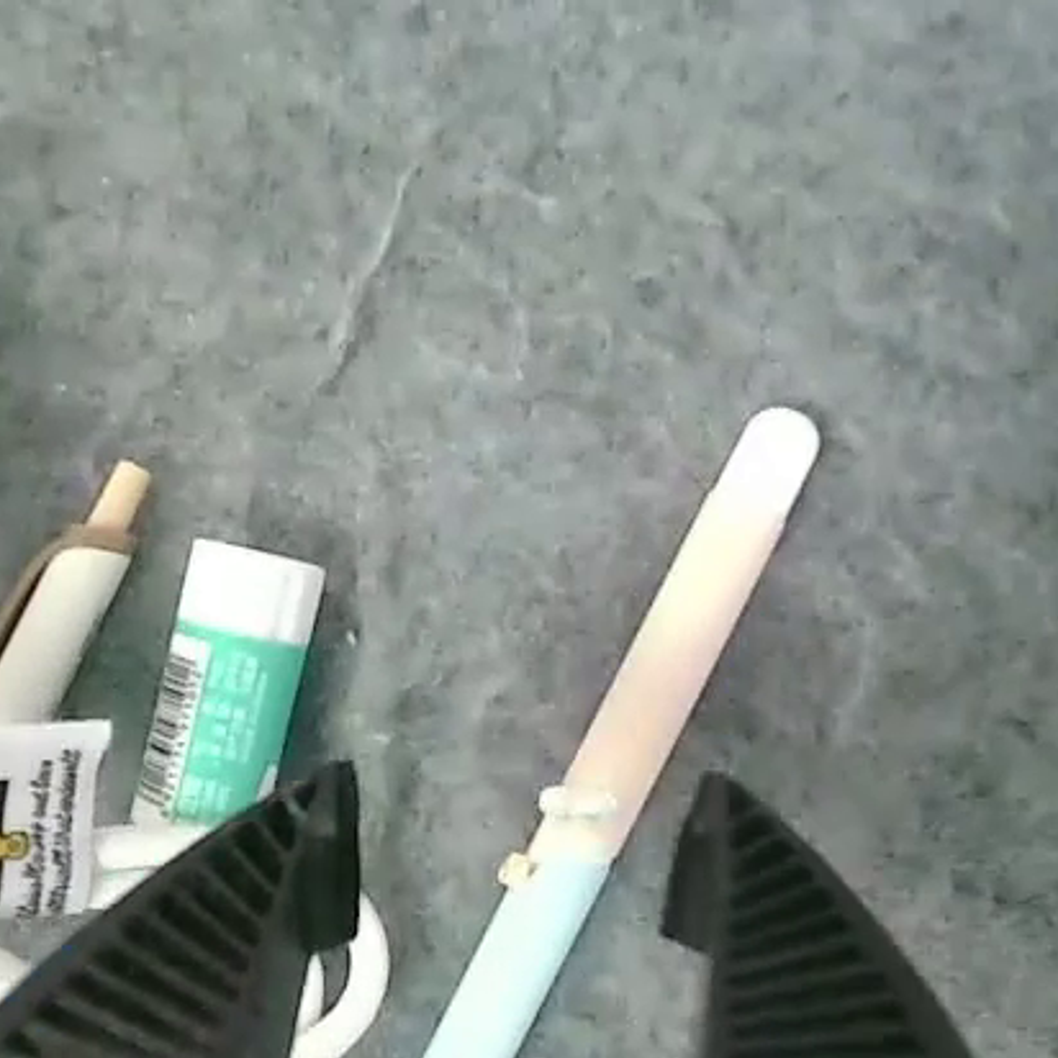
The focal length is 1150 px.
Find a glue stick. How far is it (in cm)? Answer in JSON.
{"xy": [245, 617], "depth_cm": 16.4}
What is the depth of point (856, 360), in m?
0.180
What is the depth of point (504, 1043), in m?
0.173
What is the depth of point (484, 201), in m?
0.184
